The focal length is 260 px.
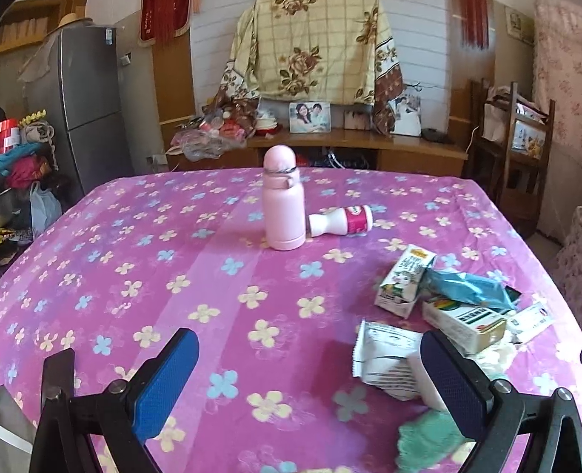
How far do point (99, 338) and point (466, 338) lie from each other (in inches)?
18.56

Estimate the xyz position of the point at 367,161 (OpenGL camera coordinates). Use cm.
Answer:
(45.3, 45.9, -148.6)

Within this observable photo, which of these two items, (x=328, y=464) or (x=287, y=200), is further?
(x=287, y=200)

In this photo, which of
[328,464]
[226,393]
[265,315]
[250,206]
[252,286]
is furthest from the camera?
[250,206]

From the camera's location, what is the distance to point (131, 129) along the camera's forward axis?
1774 millimetres

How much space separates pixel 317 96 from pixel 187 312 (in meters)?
1.492

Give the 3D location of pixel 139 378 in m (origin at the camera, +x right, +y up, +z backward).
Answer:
(-0.053, -0.047, -0.068)

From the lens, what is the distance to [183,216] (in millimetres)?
578

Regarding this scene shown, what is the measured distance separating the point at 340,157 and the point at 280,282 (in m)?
1.330

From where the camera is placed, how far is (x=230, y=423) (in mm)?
201

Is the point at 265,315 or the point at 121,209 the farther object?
the point at 121,209

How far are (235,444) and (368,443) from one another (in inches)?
4.92

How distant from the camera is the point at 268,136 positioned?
4.640ft

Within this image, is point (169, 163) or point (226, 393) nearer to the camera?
point (226, 393)

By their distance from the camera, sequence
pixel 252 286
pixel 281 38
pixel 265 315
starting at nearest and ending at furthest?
pixel 265 315 → pixel 252 286 → pixel 281 38

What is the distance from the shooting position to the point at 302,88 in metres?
1.415

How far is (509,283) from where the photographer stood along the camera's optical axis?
0.320 meters

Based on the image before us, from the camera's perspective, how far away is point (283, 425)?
0.200m

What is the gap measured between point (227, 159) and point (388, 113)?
98.3 cm

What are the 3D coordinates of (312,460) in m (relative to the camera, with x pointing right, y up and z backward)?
(0.015, -0.196, -0.167)

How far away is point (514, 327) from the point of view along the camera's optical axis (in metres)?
0.228

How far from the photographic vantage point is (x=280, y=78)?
139.7 centimetres

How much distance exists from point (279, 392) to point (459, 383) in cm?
21.1
